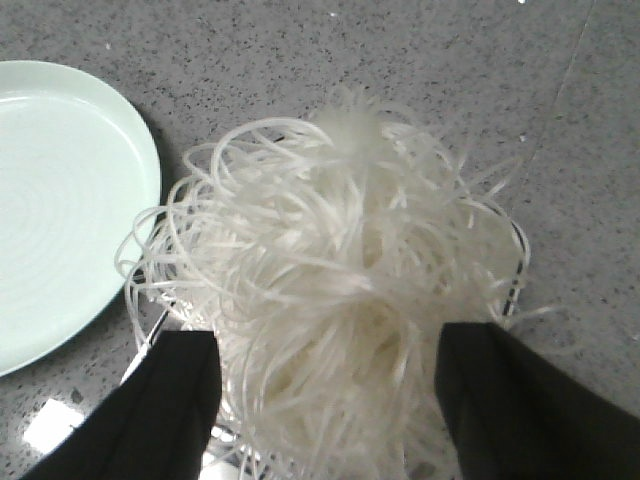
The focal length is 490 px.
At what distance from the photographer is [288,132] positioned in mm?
150

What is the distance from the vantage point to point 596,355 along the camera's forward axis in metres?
0.249

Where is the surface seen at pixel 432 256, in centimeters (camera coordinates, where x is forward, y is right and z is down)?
(16.1, 3.8, 0.9)

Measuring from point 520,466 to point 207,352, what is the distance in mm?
58

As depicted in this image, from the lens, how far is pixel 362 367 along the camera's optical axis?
0.474 ft

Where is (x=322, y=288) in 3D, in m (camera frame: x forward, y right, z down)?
(0.133, 0.002, 0.016)

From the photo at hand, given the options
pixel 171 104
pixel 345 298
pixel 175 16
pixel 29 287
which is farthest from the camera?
pixel 175 16

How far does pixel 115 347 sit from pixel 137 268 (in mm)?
40

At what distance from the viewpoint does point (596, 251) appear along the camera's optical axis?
0.889 feet

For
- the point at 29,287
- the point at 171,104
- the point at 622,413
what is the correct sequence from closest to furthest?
1. the point at 622,413
2. the point at 29,287
3. the point at 171,104

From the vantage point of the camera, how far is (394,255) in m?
0.143

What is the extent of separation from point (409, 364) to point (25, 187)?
0.235 m

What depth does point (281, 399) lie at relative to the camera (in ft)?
0.470

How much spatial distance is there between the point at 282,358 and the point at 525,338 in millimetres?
159

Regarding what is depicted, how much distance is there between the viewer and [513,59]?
32.3 cm

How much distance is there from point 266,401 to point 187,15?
0.276m

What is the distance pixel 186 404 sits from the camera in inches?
3.20

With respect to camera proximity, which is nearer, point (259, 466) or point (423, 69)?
point (259, 466)

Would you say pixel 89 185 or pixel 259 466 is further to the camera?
pixel 89 185

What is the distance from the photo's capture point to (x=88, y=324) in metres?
0.225

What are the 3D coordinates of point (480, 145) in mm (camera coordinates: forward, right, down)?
(296, 98, -50)

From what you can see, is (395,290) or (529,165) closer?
(395,290)

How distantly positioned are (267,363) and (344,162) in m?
0.063
